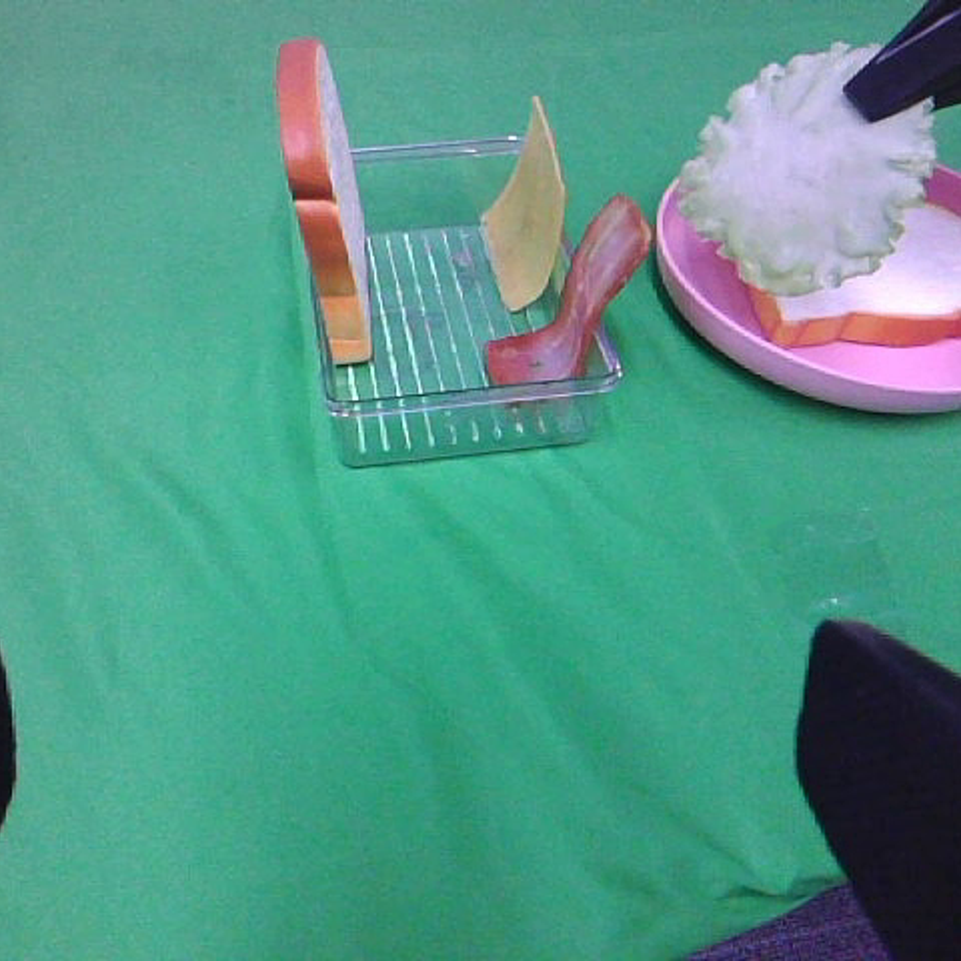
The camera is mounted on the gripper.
Relative to the jaws, the side-to-side position of the tray at <423, 401> is 1.3 cm right.
The remaining forward travel before the fingers are even with the tray at <423, 401> is 31.4 cm.
